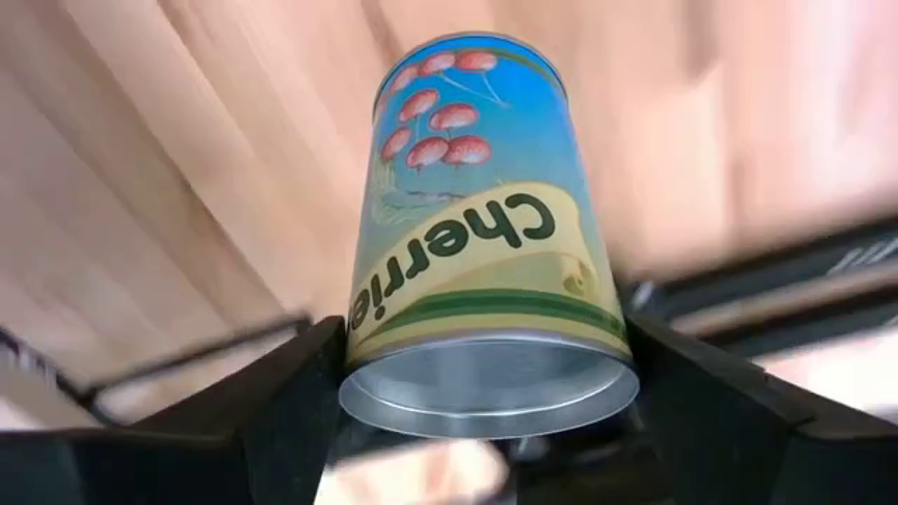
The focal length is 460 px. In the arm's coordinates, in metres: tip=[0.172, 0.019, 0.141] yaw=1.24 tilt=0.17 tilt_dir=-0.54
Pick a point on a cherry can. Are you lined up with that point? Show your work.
Cherry can: at (483, 267)
Spot straight below the gripper: (478, 143)
Offset right in the image ≈ -0.003 m
Offset up in the image ≈ 0.023 m (as if seen from straight overhead; perspective puts the point's pixel below the landing spot)
Image right, in the arm's axes = (cos(yaw), sin(yaw)) = (cos(1.24), sin(1.24)) = (0.325, 0.946)
Image up, in the arm's axes = (-sin(yaw), cos(yaw)) = (-0.946, 0.325)
Move = offset right × image right + offset up × image up = -0.003 × (0.325, 0.946) + 0.023 × (-0.946, 0.325) = (-0.023, 0.005) m
Goal = tip + move = (0.172, 0.019) + (-0.023, 0.005) = (0.149, 0.024) m
Length of the move = √((-0.023)² + 0.005²) = 0.024 m
Lined up (within 0.02 m)? 0.024 ≥ 0.02, so no
